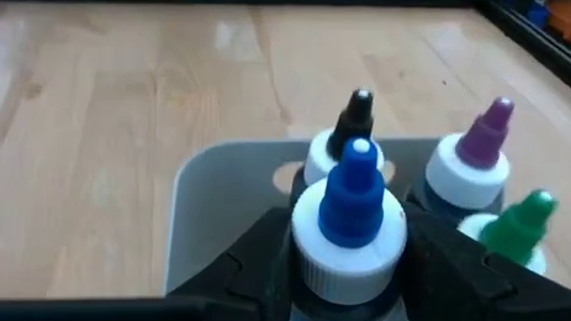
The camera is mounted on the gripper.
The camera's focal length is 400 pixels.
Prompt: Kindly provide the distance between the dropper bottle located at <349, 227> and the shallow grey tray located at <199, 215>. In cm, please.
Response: 9.7 centimeters

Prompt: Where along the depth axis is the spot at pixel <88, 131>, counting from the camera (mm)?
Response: 279 millimeters

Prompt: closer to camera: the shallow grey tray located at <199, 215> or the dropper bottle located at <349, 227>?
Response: the dropper bottle

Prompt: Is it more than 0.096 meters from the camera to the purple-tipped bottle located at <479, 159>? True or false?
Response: true

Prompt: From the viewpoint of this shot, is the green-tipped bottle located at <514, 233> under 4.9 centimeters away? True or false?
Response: false

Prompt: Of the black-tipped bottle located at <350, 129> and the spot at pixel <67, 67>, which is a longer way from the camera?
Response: the spot at pixel <67, 67>

